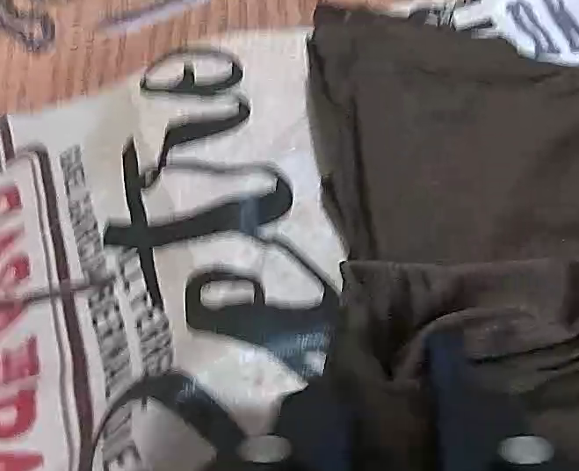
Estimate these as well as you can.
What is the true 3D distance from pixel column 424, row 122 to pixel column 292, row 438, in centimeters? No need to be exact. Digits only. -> 11
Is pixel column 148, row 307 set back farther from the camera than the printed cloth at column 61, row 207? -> No
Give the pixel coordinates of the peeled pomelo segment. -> Peeled pomelo segment not visible
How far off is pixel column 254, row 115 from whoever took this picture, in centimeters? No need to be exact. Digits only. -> 22
